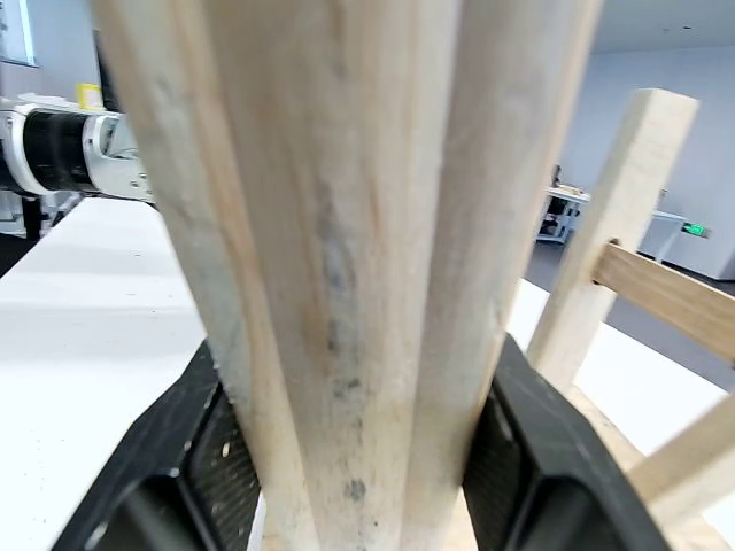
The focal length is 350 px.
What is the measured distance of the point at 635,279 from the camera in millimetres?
186

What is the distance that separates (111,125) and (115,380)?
0.191 meters

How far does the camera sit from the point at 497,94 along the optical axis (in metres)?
0.038

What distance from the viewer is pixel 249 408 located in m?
0.060

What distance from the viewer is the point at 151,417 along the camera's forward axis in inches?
2.35

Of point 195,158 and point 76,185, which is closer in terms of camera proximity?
point 195,158

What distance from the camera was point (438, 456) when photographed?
2.58 inches

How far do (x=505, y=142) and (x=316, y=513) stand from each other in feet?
0.250

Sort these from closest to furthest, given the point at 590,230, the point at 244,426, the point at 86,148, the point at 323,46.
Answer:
the point at 323,46 < the point at 244,426 < the point at 590,230 < the point at 86,148

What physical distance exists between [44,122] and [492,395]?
366mm

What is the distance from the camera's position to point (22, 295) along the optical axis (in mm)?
309

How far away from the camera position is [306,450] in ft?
0.208

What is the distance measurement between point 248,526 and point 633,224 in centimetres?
23.9

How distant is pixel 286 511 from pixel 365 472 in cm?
2.3

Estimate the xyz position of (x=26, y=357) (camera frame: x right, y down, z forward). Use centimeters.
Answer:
(-24.3, 4.3, 25.1)

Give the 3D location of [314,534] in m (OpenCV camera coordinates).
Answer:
(-0.011, 0.053, 0.079)

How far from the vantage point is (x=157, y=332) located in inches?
11.92

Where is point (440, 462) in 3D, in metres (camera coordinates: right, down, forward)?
(0.015, 0.031, 0.067)

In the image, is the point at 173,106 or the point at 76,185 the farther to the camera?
the point at 76,185

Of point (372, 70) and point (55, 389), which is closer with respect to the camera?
point (372, 70)

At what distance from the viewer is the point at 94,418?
0.717 ft

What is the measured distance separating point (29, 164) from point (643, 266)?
424 millimetres

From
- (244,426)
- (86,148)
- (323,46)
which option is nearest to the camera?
(323,46)
